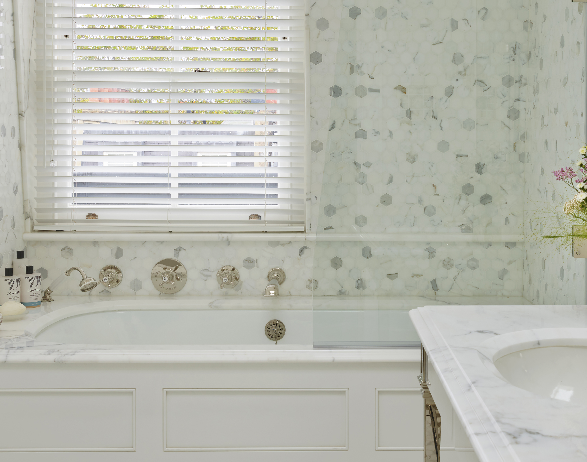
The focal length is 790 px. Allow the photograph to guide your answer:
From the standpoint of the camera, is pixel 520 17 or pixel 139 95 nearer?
pixel 520 17

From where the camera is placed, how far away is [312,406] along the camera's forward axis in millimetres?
2426

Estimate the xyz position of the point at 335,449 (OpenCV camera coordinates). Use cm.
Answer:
(13, 66, 242)

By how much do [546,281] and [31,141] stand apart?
7.52 feet

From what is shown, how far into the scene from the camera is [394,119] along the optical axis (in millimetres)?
2292

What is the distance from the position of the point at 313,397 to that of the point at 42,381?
825 mm

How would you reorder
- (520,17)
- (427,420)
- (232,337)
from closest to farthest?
(427,420) < (520,17) < (232,337)

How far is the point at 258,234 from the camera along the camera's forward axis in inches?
135

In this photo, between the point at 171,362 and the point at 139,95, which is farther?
the point at 139,95

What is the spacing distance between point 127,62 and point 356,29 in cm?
150

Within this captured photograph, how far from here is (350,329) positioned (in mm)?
2418

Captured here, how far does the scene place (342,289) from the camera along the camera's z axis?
2.41 meters

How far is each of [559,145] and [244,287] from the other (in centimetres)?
160

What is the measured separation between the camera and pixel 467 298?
91.1 inches

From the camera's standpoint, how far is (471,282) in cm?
232

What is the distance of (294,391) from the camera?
2.43 m

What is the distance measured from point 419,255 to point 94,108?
5.95 feet

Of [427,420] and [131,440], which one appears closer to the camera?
[427,420]

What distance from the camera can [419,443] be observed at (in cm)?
238

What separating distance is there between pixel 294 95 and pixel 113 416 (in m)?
1.58

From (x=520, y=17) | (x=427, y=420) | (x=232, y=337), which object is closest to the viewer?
(x=427, y=420)

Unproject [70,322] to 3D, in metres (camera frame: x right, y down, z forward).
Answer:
(-0.86, 0.36, 3.25)

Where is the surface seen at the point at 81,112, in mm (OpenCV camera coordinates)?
(-897, -507, 3542)
